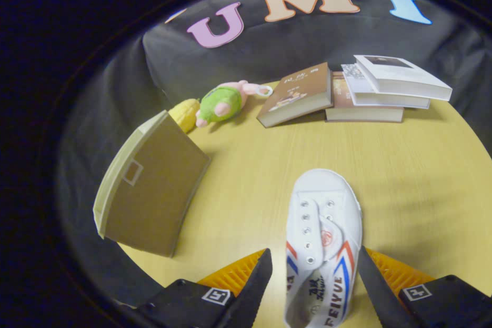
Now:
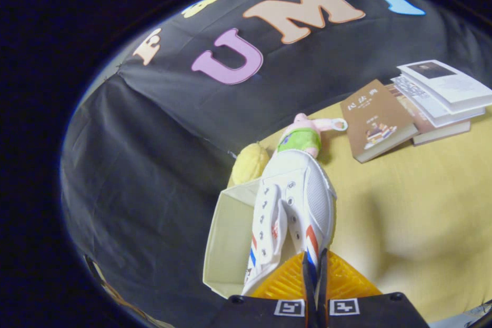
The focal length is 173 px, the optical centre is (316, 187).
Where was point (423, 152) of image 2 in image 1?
[331, 129]
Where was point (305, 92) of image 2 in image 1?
[265, 65]
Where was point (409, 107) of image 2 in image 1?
[341, 87]
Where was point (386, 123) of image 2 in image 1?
[300, 91]
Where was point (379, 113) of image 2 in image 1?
[302, 85]
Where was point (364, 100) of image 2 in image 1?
[301, 76]
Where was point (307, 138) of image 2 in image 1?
[226, 95]
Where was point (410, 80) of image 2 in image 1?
[358, 66]
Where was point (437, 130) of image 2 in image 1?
[356, 109]
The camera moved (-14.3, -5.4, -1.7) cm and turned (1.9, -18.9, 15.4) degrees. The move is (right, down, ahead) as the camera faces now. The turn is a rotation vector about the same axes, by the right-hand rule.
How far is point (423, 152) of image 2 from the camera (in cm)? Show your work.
Match in image 1: (331, 129)
Lens distortion: too large to triangulate
Depth ~ 32.9 cm
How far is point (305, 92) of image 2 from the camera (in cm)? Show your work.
Match in image 1: (265, 65)
Lens distortion: too large to triangulate
Depth ~ 66.6 cm
